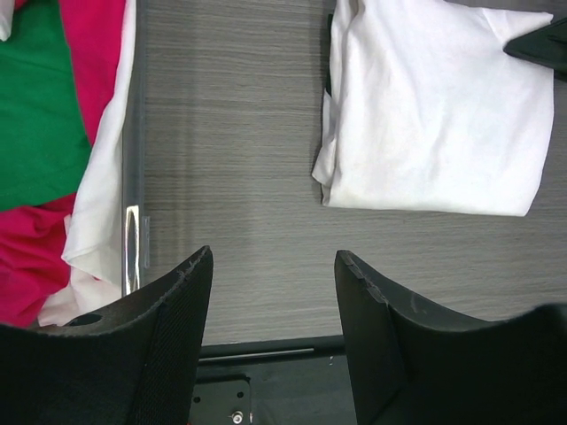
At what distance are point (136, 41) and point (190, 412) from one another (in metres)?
0.308

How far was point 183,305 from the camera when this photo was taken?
101mm

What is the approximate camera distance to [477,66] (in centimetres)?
33.7

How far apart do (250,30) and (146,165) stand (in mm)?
158

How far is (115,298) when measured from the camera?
27.6cm

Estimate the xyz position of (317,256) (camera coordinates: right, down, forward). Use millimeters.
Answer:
(33, 42, 348)

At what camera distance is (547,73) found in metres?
0.356

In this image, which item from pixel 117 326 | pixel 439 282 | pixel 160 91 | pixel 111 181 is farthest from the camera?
pixel 439 282

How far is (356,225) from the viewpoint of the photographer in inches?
13.97

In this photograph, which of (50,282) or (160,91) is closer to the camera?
(50,282)

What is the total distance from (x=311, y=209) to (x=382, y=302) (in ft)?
0.847

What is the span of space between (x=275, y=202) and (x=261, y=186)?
0.021 metres

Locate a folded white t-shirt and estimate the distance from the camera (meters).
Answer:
(434, 115), 0.326 meters

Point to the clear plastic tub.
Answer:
(133, 177)

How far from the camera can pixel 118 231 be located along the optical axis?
24.1 centimetres

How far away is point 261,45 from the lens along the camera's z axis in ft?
1.072

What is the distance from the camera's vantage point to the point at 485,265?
1.279 ft

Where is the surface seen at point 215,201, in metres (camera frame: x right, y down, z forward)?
(-0.064, -0.012, 0.325)

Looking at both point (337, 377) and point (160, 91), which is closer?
point (160, 91)
